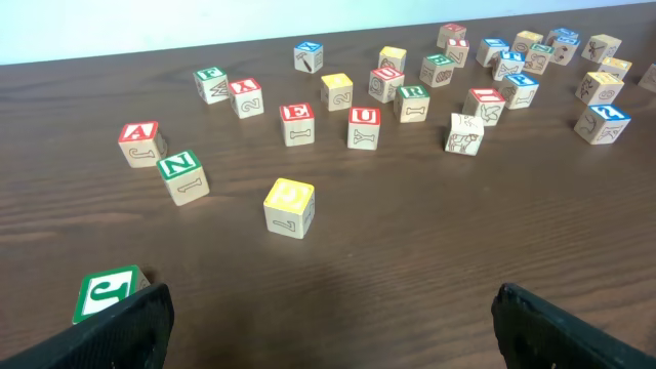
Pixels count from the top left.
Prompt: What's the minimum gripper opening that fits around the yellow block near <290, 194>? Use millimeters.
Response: I'd estimate 30 millimeters.

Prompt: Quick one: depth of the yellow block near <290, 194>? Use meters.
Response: Around 0.247 meters.

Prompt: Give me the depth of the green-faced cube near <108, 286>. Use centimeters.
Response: 19.0 centimeters, roughly.

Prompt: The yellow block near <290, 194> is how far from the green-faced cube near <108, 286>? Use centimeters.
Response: Close to 12.5 centimeters.

